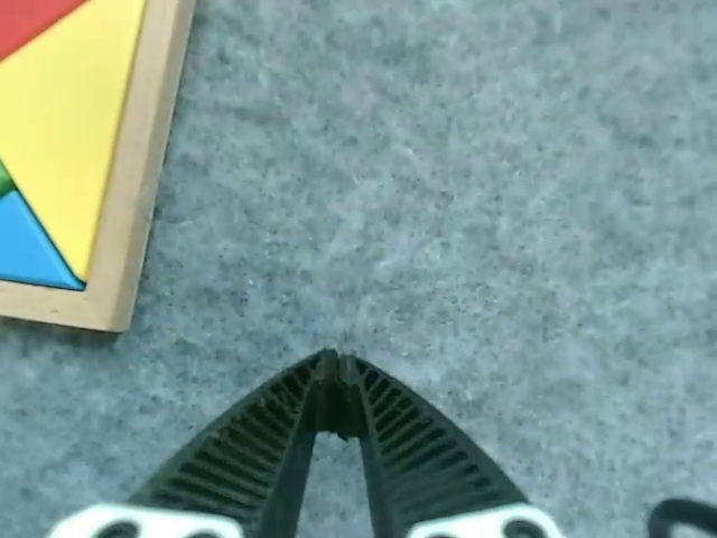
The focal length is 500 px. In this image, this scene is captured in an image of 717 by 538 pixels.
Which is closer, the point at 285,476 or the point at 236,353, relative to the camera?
the point at 285,476

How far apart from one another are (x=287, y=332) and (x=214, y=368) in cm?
2.2

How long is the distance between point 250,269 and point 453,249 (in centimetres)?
5.6

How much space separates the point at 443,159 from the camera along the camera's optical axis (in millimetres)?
140

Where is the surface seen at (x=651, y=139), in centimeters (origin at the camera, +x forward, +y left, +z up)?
(13.7, -7.6, 3.5)

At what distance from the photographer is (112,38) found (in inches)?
5.58

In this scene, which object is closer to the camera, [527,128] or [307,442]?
[307,442]

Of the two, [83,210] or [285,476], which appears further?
[83,210]

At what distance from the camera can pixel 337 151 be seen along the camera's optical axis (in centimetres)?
14.2

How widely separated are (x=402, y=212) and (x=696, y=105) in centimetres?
8.5

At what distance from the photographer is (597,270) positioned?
0.438ft

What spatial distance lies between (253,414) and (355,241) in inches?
2.22

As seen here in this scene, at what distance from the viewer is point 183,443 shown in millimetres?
133

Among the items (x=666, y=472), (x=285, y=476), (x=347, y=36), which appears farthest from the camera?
(x=347, y=36)

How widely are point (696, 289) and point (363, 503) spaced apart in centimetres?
10.2

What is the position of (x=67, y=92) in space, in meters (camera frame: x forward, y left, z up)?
(0.140, 0.084, 0.049)

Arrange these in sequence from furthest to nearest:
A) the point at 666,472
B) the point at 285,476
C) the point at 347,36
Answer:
1. the point at 347,36
2. the point at 666,472
3. the point at 285,476

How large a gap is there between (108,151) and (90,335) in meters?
0.050

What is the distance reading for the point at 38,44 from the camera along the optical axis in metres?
0.144

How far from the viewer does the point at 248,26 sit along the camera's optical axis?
15.0 cm

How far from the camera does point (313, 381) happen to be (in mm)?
111

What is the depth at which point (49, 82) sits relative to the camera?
0.142m

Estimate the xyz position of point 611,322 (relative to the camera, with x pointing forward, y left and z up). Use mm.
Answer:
(132, -62, -14)
